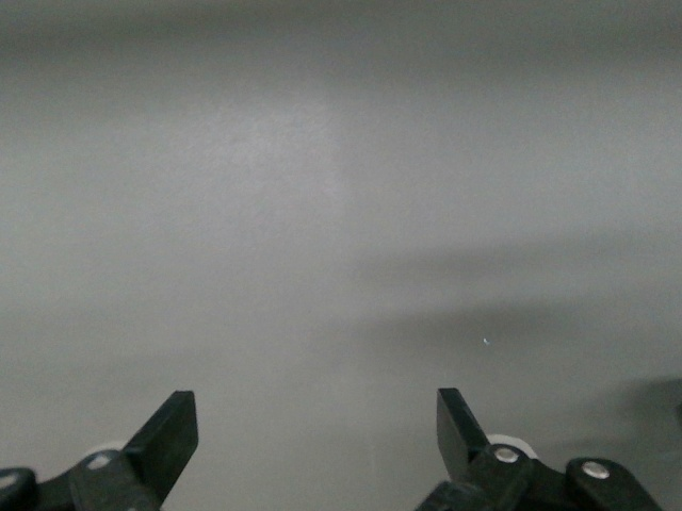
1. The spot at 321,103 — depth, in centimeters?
roughly 41 cm
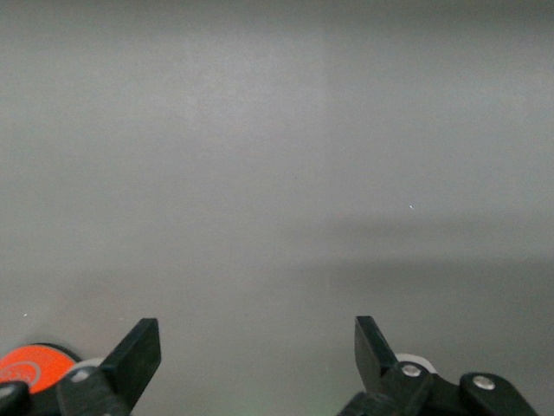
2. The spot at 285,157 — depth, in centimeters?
roughly 54 cm
